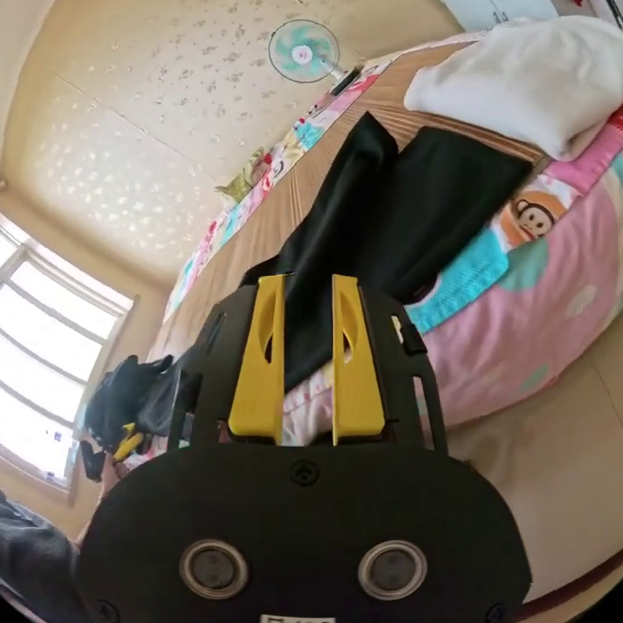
Where along the depth axis is the point at 148,191, counting from the camera (feet)?

5.2

Work out whether the point at 139,214 or the point at 160,132 is the more distant one.

point at 139,214

What is the distance between the camera and the point at 263,113 (feet)?

4.2

How far from the camera would you say the point at 231,200 is (feet)?

4.8

Does the point at 170,264 lie farther from the camera than the point at 246,135? Yes or no?

yes

So how far is the point at 139,214 from the point at 263,113 (feet)?

4.5

Distance from the point at 160,132 to the point at 246,135 (feet)?

2.1

Compute the norm of the vector from the point at 231,200 to the point at 148,191. I need it in feet.

2.8

